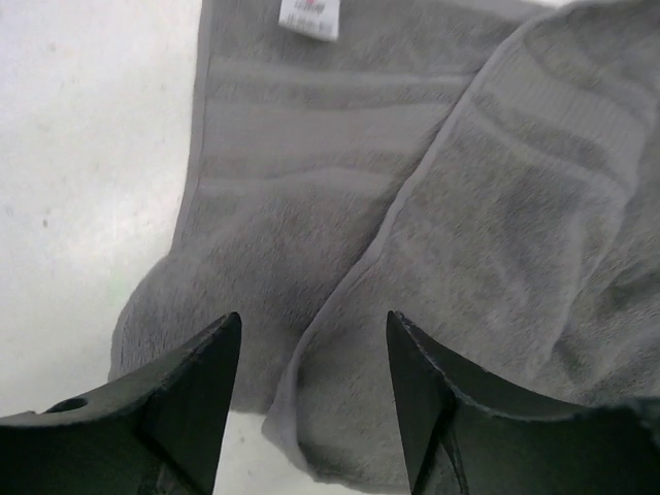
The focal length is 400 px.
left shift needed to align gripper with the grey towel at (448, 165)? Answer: No.
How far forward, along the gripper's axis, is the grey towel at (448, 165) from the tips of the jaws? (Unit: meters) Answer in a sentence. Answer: Along the tool axis, the grey towel at (448, 165) sits beyond the tool tip by 0.081 meters.
